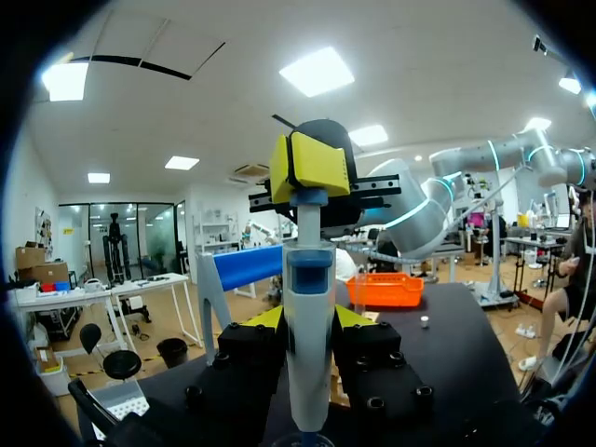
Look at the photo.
point (146, 316) distance from viewpoint: 1.9 metres.
camera-to-point (171, 142) distance: 2.3 metres.
more remote of point (318, 98) and point (161, 291): Point (161, 291).
shallower of point (232, 296) and point (170, 331): Point (170, 331).
